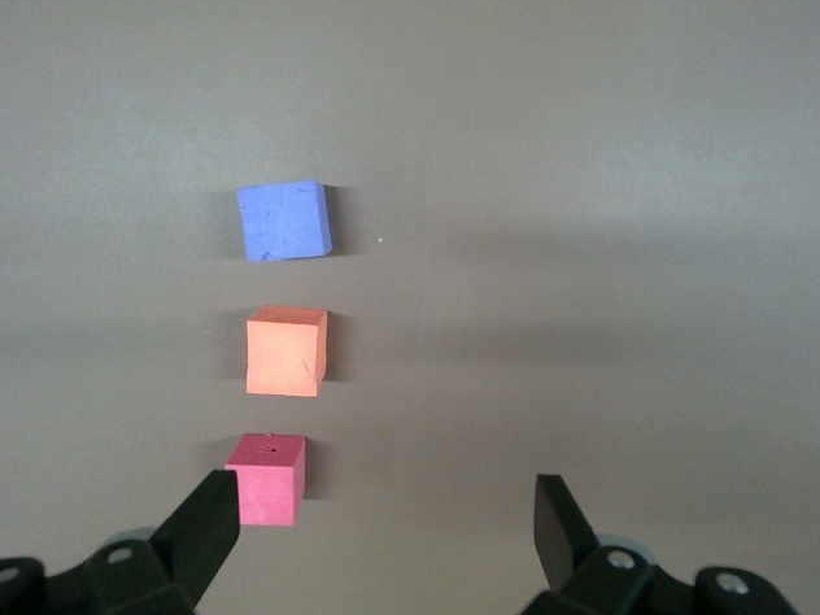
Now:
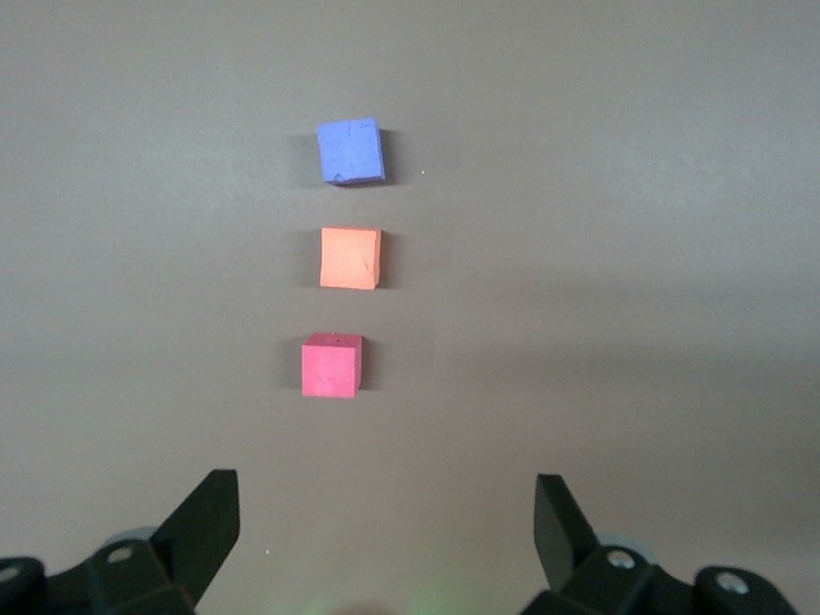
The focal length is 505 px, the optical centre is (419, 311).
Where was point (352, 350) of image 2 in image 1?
[289, 469]
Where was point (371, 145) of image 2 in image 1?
[311, 216]
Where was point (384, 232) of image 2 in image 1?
[332, 314]
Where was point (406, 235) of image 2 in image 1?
[360, 317]
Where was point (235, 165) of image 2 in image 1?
[136, 228]
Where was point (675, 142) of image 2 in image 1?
[688, 207]
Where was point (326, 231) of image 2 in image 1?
[252, 325]
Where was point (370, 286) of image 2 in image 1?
[311, 392]
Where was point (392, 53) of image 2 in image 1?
[340, 89]
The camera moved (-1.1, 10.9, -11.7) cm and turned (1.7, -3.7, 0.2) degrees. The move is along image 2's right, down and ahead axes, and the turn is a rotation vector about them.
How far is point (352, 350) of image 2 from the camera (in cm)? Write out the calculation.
Match in image 1: (289, 469)
Lens distortion: small
Without the rotation = (289, 469) rotated by (-1.7, 3.7, -0.2) degrees = (323, 484)
Disparity in y = 484 - 350 = 134 px
Pixels from centre = 484 - 311 = 173 px
Depth = (focal length × move down - pixels from centre × move ahead) / disparity = (505 × 10.9 - 173 × (-11.7)) / 134 = (5504.5 - (-2024.1)) / 134 = 7528.6 / 134 = 56.2 cm
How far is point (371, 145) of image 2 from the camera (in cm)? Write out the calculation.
Match in image 1: (311, 216)
Lens distortion: small
Without the rotation = (311, 216) rotated by (-1.7, 3.7, -0.2) degrees = (345, 233)
Disparity in y = 233 - 145 = 88 px
Pixels from centre = 233 - 311 = -78 px
Depth = (focal length × move down - pixels from centre × move ahead) / disparity = (505 × 10.9 - (-78) × (-11.7)) / 88 = (5504.5 - 912.6) / 88 = 4591.9 / 88 = 52.2 cm
